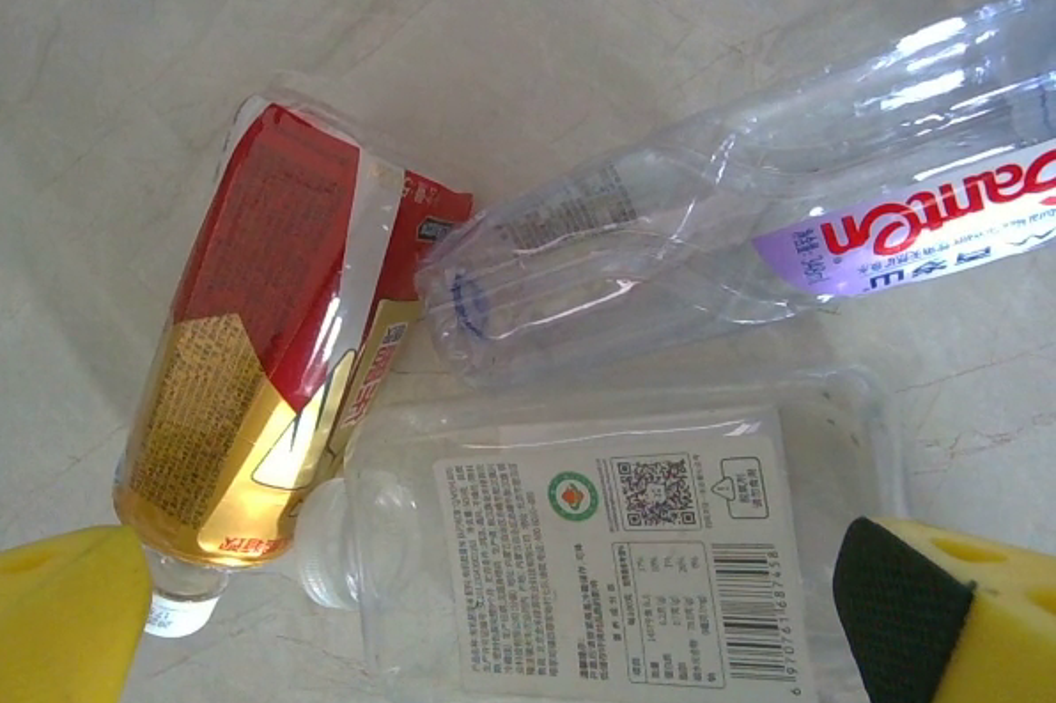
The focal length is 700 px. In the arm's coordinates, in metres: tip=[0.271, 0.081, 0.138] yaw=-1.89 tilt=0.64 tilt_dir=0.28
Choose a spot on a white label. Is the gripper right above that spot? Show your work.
White label: at (624, 567)
Spot straight below the gripper: (616, 461)
Offset right in the picture ≈ 0.001 m
Offset up in the picture ≈ -0.025 m
Picture right, in the arm's axes = (cos(yaw), sin(yaw)) = (cos(-1.89), sin(-1.89)) = (-0.314, -0.949)
Picture up, in the arm's axes = (-sin(yaw), cos(yaw)) = (0.949, -0.314)
Move = offset right × picture right + offset up × picture up = 0.001 × (-0.314, -0.949) + (-0.025) × (0.949, -0.314) = (-0.024, 0.007) m
Goal = tip + move = (0.271, 0.081) + (-0.024, 0.007) = (0.247, 0.088) m
Length of the move = √((-0.024)² + 0.007²) = 0.025 m
Lined up (within 0.02 m)? 0.025 ≥ 0.02, so no
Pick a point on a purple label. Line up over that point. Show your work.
Purple label: at (991, 209)
Spot straight below the gripper: (616, 461)
Offset right in the picture ≈ 0.075 m
Offset up in the picture ≈ 0.053 m
Picture right, in the arm's axes = (cos(yaw), sin(yaw)) = (cos(-1.89), sin(-1.89)) = (-0.314, -0.949)
Picture up, in the arm's axes = (-sin(yaw), cos(yaw)) = (0.949, -0.314)
Move = offset right × picture right + offset up × picture up = 0.075 × (-0.314, -0.949) + 0.053 × (0.949, -0.314) = (0.027, -0.088) m
Goal = tip + move = (0.271, 0.081) + (0.027, -0.088) = (0.298, -0.007) m
Length of the move = √(0.027² + (-0.088)²) = 0.092 m
Lined up before the move (within 0.02 m)? 0.092 ≥ 0.02, so no
